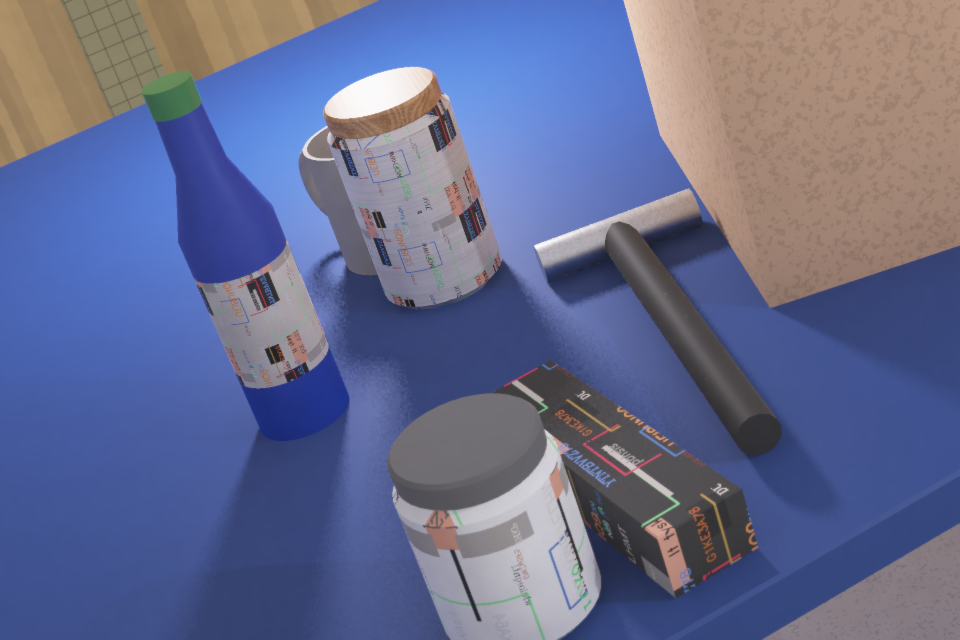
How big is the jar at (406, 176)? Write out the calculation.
Real size ≈ 16.1 cm
Edges: (373, 75), (449, 303)
Size in pixels = √((449 − 373)² + (303 − 75)²) = 240 px
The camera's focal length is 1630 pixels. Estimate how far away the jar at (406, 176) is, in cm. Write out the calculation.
Distance = focal length × real size / size in pixels = 1630 × 16.1 / 240 = 109.3 cm
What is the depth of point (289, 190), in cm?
137.1
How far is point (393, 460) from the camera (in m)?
0.752
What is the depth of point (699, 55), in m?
0.923
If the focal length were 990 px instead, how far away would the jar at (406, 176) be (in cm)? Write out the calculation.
Distance = focal length × real size / size in pixels = 990 × 16.1 / 240 = 66.4 cm
